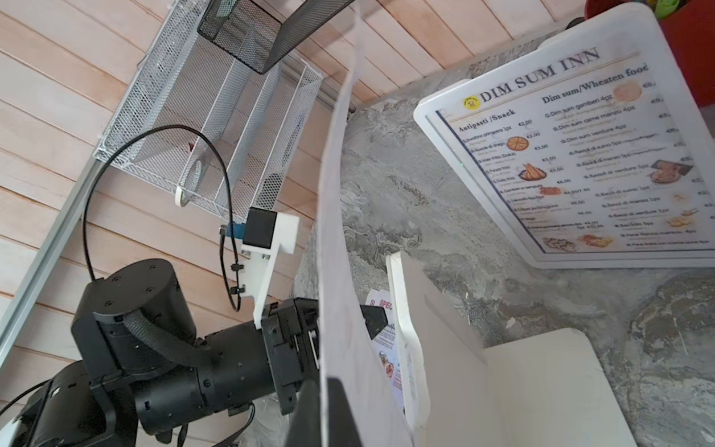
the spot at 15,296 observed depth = 0.566 m
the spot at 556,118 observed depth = 0.284 m
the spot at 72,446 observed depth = 0.258 m
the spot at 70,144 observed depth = 0.628 m
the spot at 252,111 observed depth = 0.692 m
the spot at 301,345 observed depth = 0.305 m
